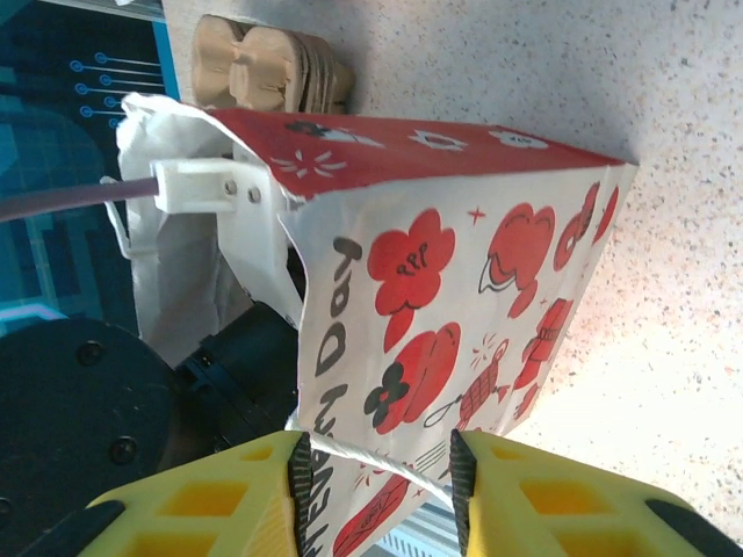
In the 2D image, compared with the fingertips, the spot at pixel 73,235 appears higher.
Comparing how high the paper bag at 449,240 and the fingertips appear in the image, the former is higher.
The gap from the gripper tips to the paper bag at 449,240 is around 0.085 meters.
